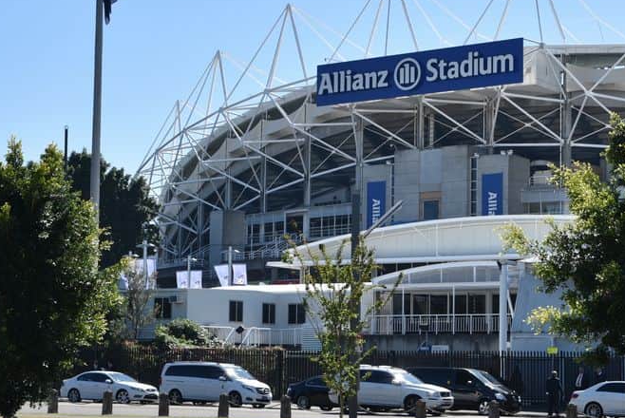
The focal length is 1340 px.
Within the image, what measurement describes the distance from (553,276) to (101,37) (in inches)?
895

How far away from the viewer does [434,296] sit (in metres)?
73.6

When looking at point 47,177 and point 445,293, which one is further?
point 445,293

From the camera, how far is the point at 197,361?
61.5 metres

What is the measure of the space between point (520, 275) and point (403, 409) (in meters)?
14.5

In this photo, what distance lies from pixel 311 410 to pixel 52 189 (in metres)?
21.2

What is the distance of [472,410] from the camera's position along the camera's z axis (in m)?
50.1

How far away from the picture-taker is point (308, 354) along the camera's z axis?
61.4 meters

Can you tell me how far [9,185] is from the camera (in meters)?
30.4

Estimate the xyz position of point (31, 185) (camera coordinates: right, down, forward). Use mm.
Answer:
(-6283, -519, 30379)

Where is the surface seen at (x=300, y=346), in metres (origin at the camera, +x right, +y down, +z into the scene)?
(-0.63, 7.39, 72.24)

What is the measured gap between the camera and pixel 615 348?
69.4 ft

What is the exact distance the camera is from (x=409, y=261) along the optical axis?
7462 centimetres

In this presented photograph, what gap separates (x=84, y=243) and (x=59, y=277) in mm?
980

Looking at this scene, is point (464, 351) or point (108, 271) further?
point (464, 351)

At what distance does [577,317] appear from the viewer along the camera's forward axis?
21.6m

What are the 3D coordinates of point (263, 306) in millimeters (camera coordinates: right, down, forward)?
(-2852, 5696, 78611)

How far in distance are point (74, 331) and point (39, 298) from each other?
3.54ft

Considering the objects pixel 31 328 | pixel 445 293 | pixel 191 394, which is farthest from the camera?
pixel 445 293

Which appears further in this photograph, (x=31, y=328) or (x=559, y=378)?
(x=559, y=378)

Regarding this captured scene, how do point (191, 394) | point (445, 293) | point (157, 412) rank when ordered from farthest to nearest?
point (445, 293) → point (191, 394) → point (157, 412)

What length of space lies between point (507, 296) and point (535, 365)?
476 cm

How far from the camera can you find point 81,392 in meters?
56.7
